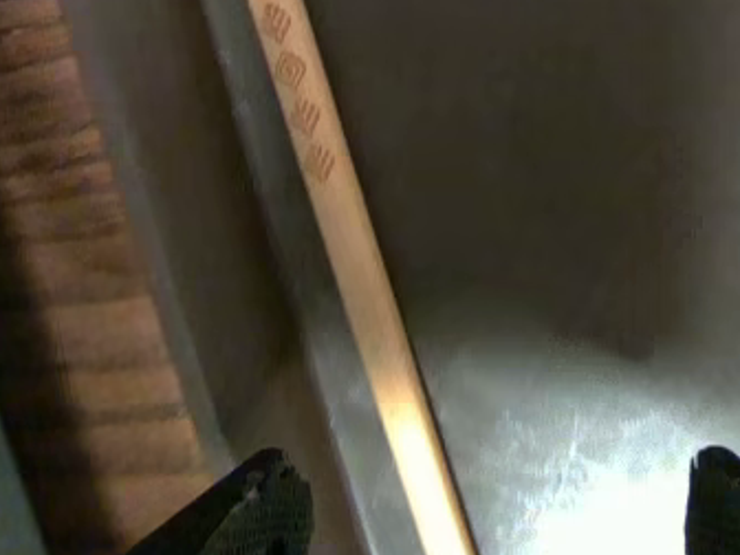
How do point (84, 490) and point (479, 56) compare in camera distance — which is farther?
point (84, 490)

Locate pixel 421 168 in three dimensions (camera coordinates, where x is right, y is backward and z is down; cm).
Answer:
(0.8, -10.9, -1.7)

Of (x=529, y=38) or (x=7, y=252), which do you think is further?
(x=7, y=252)

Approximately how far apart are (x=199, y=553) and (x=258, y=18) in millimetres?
74

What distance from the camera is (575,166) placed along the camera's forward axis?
10.4 cm

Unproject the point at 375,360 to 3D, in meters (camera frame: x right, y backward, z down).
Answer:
(0.001, -0.117, 0.013)

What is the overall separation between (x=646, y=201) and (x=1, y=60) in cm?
10.2

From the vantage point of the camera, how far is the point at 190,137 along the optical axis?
11.5cm

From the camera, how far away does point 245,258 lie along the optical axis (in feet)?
0.39

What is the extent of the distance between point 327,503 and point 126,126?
6.8cm

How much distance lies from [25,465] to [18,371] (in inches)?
0.69

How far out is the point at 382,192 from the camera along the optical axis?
0.11 metres

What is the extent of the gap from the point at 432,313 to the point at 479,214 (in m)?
0.02

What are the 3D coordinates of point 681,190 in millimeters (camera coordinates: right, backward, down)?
(47, -101, -13)

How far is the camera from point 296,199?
4.53 inches

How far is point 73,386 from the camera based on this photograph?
0.13 metres

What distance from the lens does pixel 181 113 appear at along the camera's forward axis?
0.12m

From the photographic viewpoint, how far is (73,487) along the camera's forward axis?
0.438 feet

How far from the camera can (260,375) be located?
0.12 metres

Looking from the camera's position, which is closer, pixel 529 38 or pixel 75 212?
pixel 529 38
